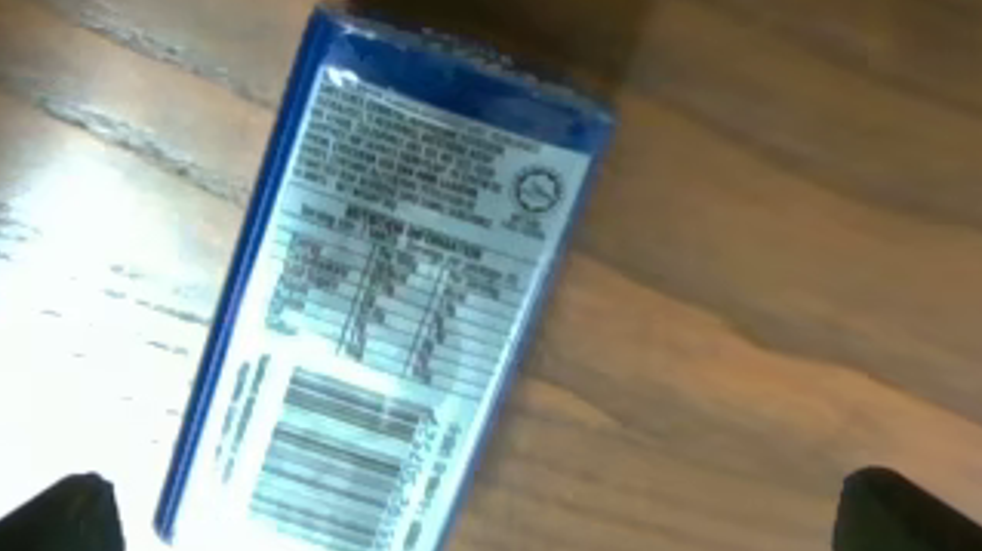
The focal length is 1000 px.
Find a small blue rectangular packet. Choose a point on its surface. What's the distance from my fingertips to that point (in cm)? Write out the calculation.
Where the fingertips would meet: at (462, 550), depth ~ 9.5 cm
Small blue rectangular packet: at (386, 327), depth ~ 12.5 cm
Ahead = object depth - fingertip depth = 12.5 - 9.5 = 3.0 cm
Right of the fingertips ~ -1.0 cm
Down from the fingertips ~ -1.7 cm
Distance = sqrt(ahead**2 + right**2 + down**2) = sqrt(3.0**2 + (-1.0)**2 + (-1.7)**2) = 3.6 cm
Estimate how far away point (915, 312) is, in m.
0.150
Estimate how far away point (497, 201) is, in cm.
12.1
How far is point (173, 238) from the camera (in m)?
0.146
